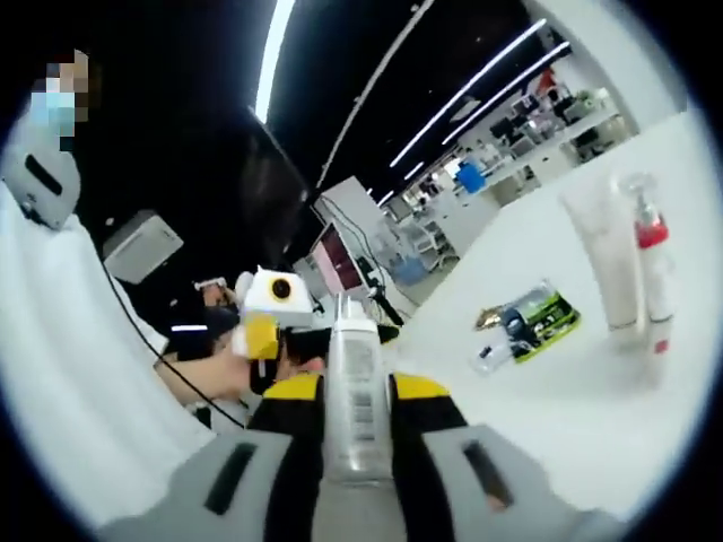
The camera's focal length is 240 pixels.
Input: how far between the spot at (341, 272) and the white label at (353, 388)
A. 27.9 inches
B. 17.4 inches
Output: A
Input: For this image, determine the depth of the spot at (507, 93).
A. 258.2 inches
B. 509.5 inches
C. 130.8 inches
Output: C
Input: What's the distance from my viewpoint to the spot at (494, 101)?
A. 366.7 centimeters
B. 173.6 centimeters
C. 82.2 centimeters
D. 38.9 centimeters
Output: A
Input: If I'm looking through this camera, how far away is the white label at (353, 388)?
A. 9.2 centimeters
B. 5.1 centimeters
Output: A
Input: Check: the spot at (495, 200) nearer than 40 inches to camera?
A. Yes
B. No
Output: B
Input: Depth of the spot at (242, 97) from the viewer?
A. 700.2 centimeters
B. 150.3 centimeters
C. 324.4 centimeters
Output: B
